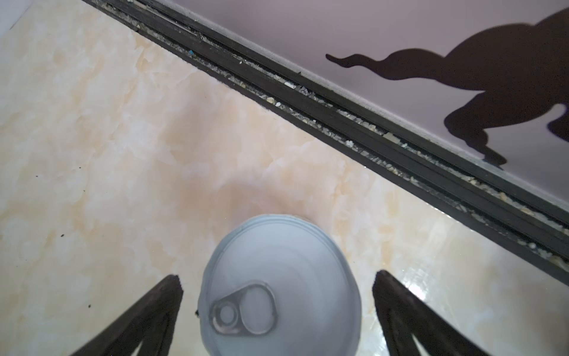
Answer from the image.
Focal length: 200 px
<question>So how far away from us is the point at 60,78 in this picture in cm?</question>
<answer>about 21.4 cm</answer>
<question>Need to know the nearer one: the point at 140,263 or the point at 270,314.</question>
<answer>the point at 270,314</answer>
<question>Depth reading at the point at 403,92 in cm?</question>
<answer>about 17.6 cm</answer>
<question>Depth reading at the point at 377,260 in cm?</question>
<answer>about 14.5 cm</answer>
